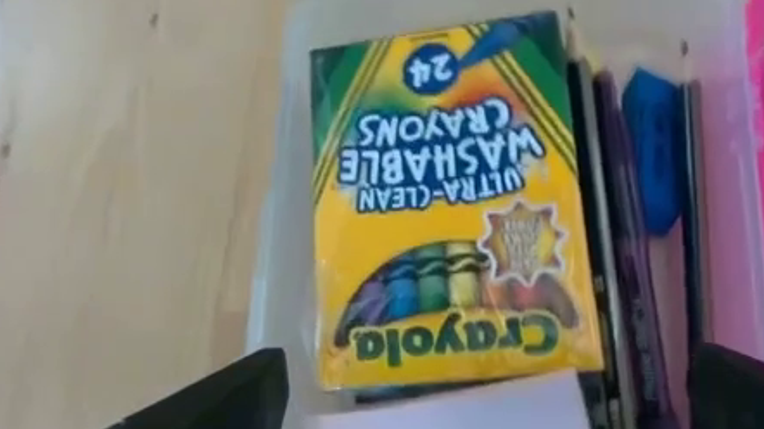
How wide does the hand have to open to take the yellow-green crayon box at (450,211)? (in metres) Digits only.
0.068
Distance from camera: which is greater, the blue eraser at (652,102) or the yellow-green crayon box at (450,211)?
blue eraser
